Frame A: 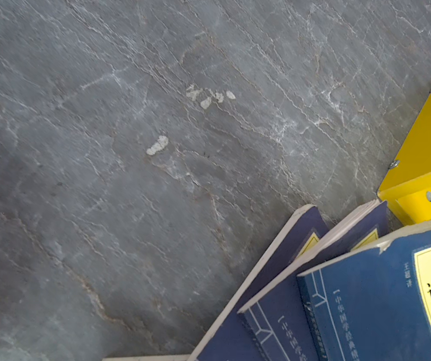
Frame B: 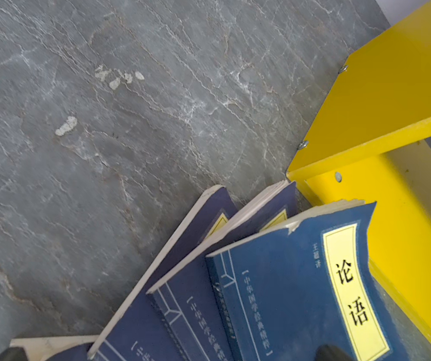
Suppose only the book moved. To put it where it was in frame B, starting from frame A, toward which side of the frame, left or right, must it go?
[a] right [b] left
[b]
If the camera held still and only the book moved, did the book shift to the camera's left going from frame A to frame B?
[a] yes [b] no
[a]
